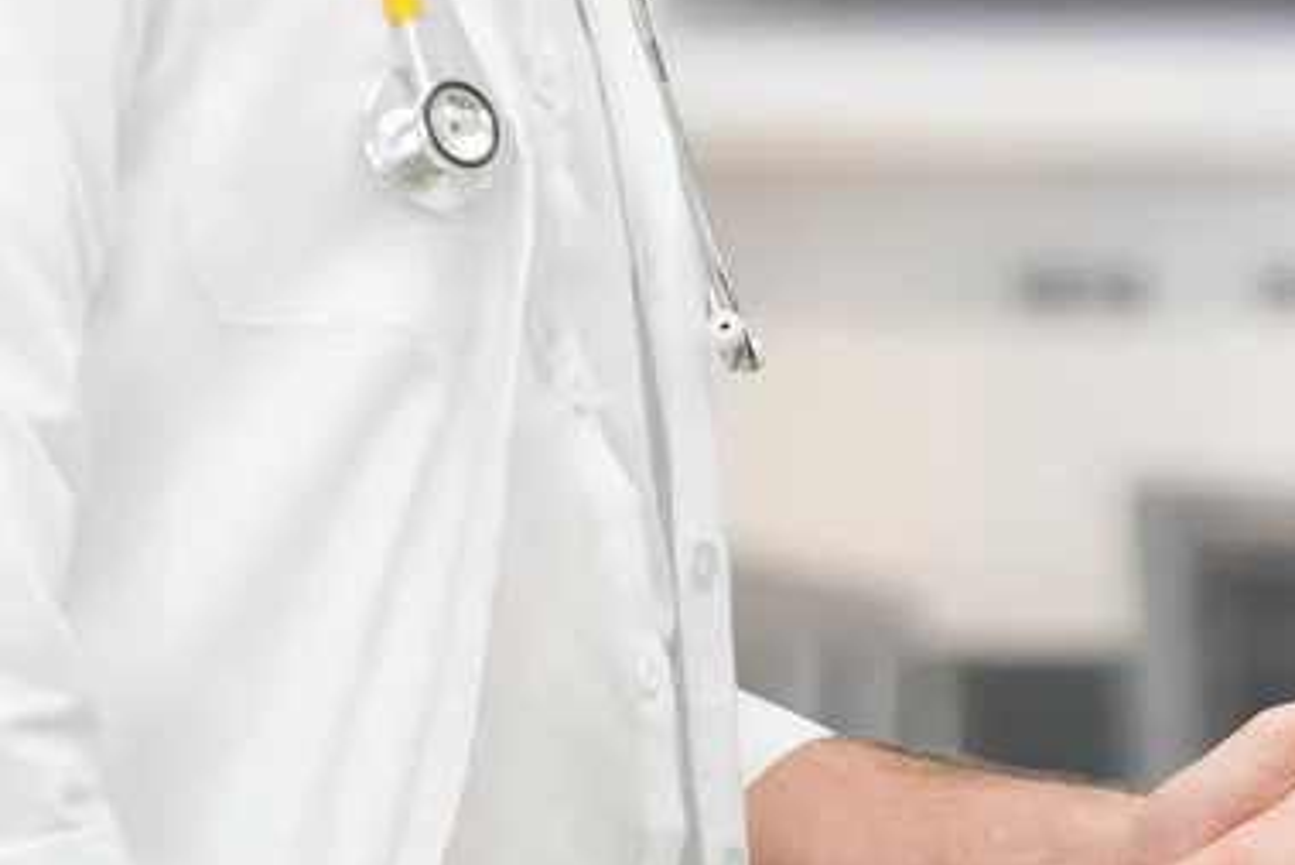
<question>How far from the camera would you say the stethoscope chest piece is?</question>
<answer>44.7in</answer>
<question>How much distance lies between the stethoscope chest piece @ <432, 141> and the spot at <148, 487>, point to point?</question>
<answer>5.2in</answer>
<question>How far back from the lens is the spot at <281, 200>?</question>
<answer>44.2in</answer>
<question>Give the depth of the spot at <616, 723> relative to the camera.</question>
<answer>47.9in</answer>
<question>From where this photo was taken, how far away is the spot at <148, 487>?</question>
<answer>43.3in</answer>
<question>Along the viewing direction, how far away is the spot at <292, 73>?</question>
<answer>44.5in</answer>
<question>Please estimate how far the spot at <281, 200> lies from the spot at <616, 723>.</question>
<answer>7.9in</answer>
